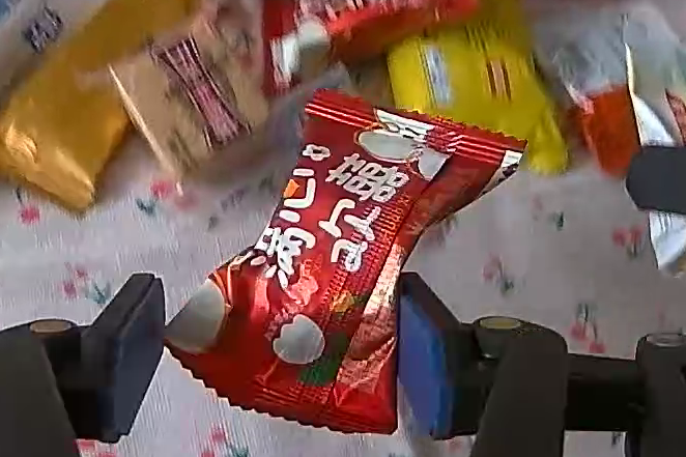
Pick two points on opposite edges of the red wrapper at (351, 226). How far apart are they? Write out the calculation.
Physical size ≈ 6.7 cm
Edge pixels: (265, 412), (405, 113)
Size in pixels = sqrt((405 - 265)^2 + (412 - 113)^2) = 330 px
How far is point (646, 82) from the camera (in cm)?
20.6
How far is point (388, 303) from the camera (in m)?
0.14
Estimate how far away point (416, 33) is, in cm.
25.9
